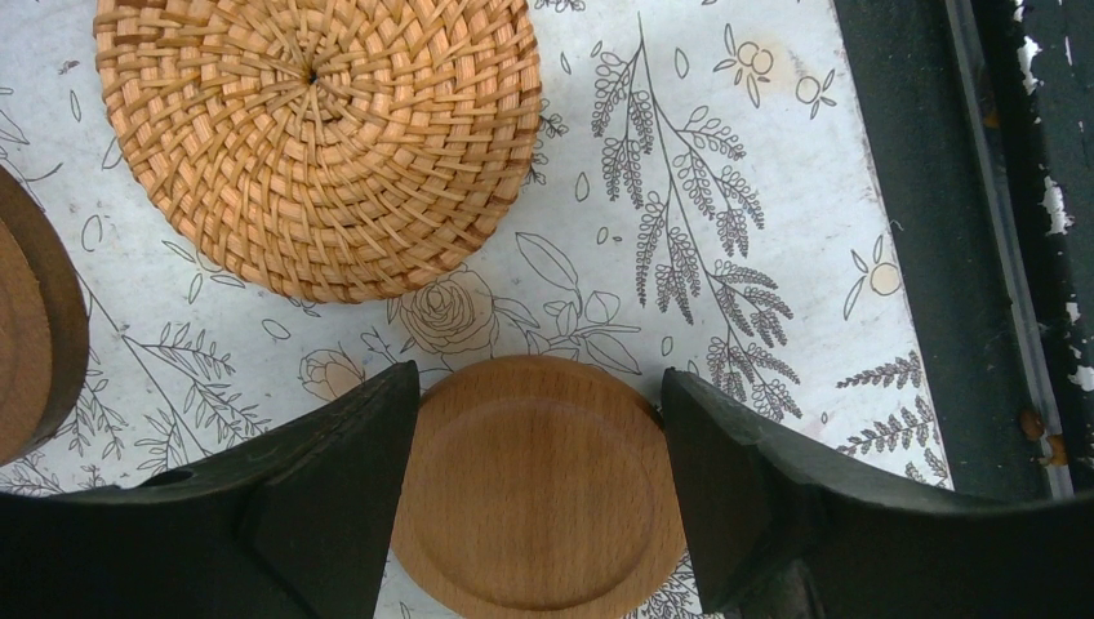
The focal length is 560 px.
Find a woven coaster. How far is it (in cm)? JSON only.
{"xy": [324, 121], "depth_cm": 13.5}
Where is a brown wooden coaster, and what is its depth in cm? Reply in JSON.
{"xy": [537, 534], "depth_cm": 14.9}
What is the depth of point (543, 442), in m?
0.142
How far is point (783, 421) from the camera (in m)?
0.154
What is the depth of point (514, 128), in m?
0.132
